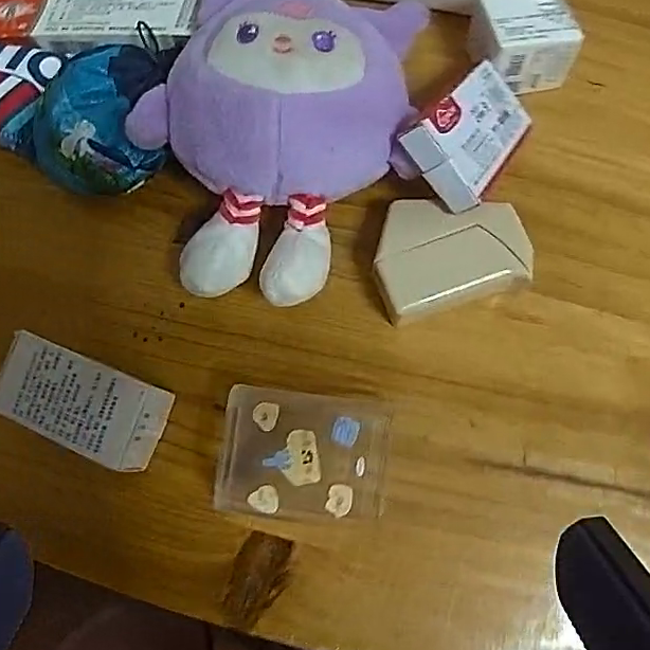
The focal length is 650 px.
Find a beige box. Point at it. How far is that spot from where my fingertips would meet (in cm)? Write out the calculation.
Where the fingertips would meet: at (304, 505), depth ≈ 12.9 cm
Beige box: at (452, 250), depth ≈ 25.0 cm
Forward = object depth - fingertip depth = 25.0 - 12.9 = 12.1 cm
Right of the fingertips ≈ 5.9 cm
Down from the fingertips ≈ -6.6 cm
Straight-line distance = sqrt(forward^2 + right^2 + down^2) = sqrt(12.1^2 + 5.9^2 + (-6.6)^2) = 15.0 cm
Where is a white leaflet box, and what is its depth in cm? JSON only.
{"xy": [82, 403], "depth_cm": 26.5}
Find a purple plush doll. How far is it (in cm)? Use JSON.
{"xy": [277, 112], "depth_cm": 21.9}
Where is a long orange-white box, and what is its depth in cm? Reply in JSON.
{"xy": [87, 8], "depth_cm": 27.5}
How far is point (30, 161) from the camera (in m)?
0.295
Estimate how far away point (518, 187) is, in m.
0.271
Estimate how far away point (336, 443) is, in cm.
25.5
